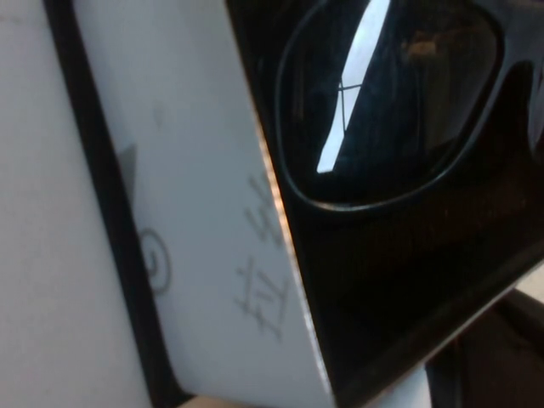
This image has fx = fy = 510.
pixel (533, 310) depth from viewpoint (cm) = 9
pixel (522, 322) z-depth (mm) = 90
